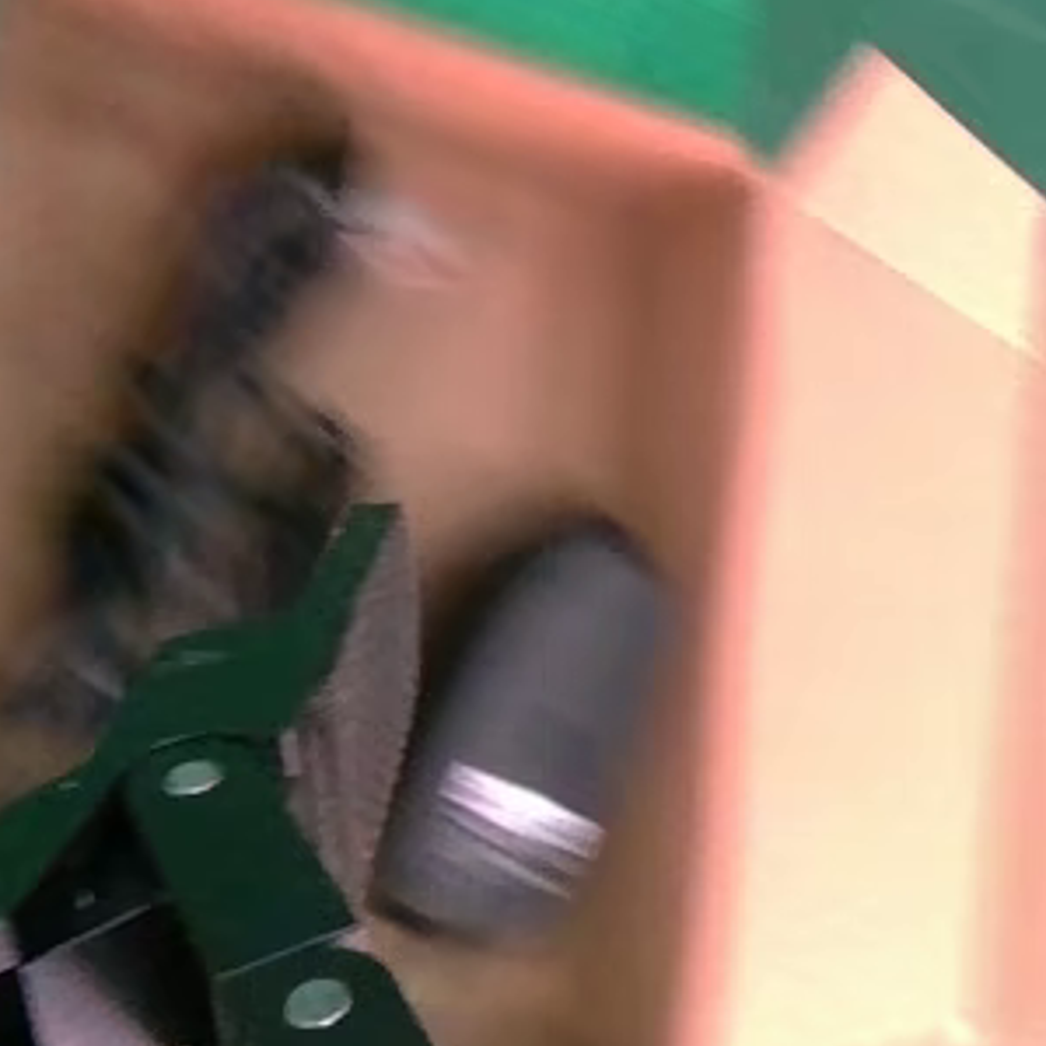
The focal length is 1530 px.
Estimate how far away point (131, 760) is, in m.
0.11
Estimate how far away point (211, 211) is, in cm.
31.8
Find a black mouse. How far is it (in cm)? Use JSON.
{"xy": [470, 865], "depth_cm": 33.3}
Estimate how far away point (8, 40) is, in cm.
30.1
